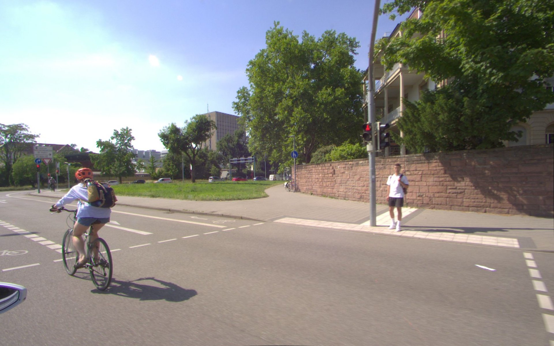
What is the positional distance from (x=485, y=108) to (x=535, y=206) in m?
3.74

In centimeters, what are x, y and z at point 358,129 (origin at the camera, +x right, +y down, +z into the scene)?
(1354, -782, 4702)

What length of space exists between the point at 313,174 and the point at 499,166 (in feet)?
37.5

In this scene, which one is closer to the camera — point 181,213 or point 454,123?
point 454,123

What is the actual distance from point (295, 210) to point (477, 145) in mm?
7761

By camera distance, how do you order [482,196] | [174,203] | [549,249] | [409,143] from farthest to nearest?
1. [174,203]
2. [409,143]
3. [482,196]
4. [549,249]

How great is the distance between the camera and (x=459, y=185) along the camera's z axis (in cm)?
1130

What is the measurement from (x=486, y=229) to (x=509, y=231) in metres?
0.51

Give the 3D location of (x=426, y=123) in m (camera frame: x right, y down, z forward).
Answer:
(5.55, -1.97, 10.55)

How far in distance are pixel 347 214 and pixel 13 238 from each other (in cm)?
1062

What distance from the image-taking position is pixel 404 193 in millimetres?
8257

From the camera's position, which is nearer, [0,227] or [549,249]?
[549,249]

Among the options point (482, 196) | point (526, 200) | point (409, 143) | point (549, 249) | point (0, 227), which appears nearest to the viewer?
point (549, 249)

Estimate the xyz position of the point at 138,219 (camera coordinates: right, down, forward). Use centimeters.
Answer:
(-558, 157, 1134)

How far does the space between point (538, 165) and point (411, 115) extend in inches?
171

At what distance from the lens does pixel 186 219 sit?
442 inches

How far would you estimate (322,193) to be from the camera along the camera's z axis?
19091mm

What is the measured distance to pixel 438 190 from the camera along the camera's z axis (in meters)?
11.9

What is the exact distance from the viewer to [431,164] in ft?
39.7

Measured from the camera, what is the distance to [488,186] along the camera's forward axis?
10553 millimetres

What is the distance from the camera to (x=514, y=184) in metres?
9.99

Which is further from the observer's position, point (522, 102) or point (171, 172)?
point (171, 172)

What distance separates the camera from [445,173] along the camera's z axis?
11.7 meters
